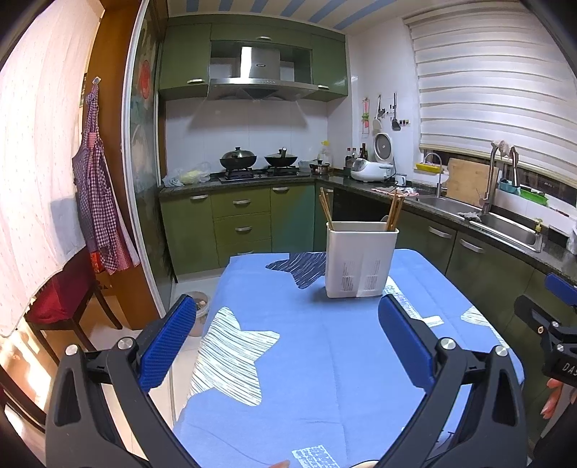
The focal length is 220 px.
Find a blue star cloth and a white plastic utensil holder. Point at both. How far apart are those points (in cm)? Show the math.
Blue star cloth: pixel (307, 360), depth ≈ 31.7 cm
White plastic utensil holder: pixel (361, 259), depth ≈ 42.9 cm
Offset in the image plane ≈ 19.4 cm
Depth offset = 42.9 - 31.7 = 11.2 cm
Straight-line distance = sqrt(offset in the image plane^2 + depth offset^2) = sqrt(19.4^2 + 11.2^2) = 22.4 cm
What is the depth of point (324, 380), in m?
0.278
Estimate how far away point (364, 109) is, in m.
1.811
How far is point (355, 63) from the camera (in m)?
1.672
